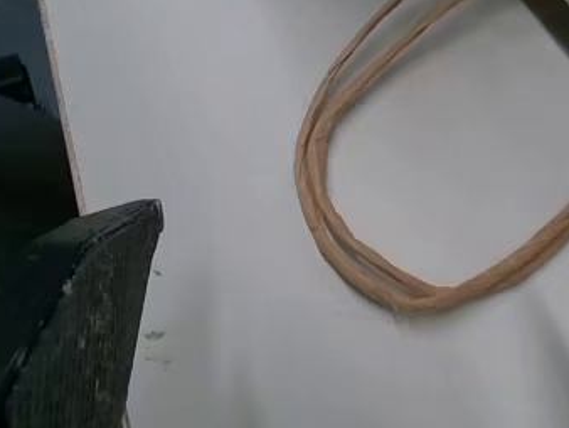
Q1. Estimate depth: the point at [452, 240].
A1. Depth: 16.3 centimetres.

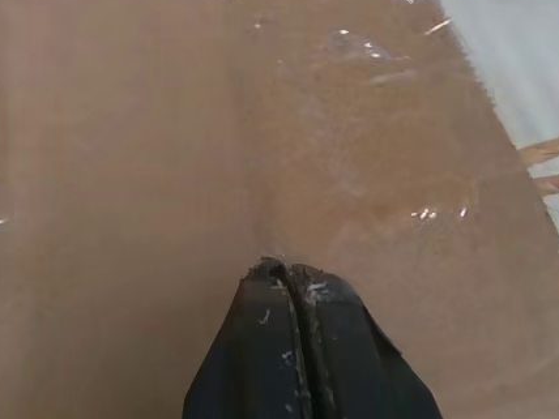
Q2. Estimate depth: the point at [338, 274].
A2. Depth: 10.9 centimetres.

